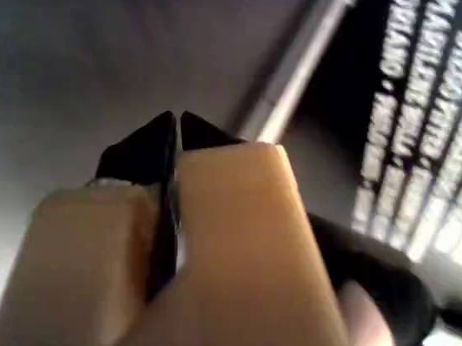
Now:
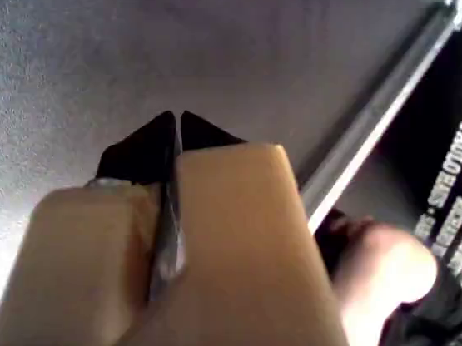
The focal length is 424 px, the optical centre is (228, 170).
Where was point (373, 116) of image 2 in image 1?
[275, 102]
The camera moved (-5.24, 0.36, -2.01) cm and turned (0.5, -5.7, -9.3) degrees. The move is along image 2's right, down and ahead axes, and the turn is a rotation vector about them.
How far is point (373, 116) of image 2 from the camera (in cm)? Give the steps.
Same point in image 1: (275, 102)
Lens distortion: small
Without the rotation = (275, 102) rotated by (-0.5, 5.7, 9.3) degrees = (328, 117)
Disparity in x = 328 − 373 = -45 px
Pixels from centre = 328 − 228 = 100 px
Depth = (focal length × move right − pixels from centre × move ahead) / disparity = (424 × (-5.24) − 100 × (-2.01)) / (-45) = (-2221.76 − (-201)) / (-45) = -2020.76 / (-45) = 44.9 cm
